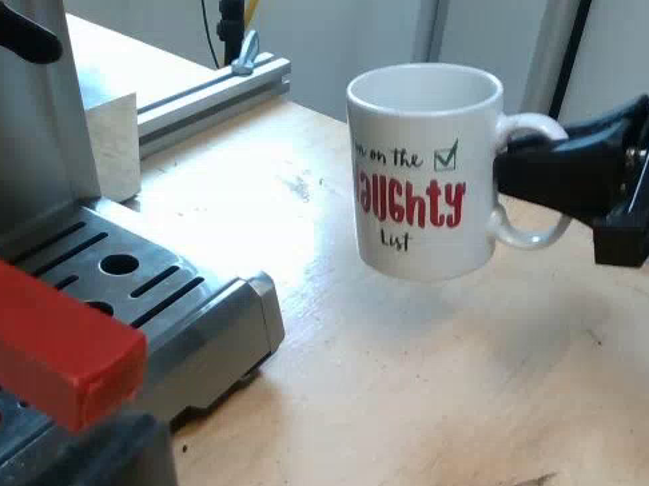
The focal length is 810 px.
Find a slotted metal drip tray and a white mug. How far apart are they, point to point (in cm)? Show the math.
Slotted metal drip tray: pixel (210, 325), depth ≈ 39.8 cm
White mug: pixel (430, 126), depth ≈ 38.4 cm
Offset in the image plane ≈ 14.4 cm
Depth offset = 39.8 - 38.4 = 1.4 cm
Distance = √(offset in the image plane² + depth offset²) = √(14.4² + 1.4²) = 14.5 cm
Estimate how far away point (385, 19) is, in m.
1.39
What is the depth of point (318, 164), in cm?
66.8
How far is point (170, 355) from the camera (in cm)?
37.6
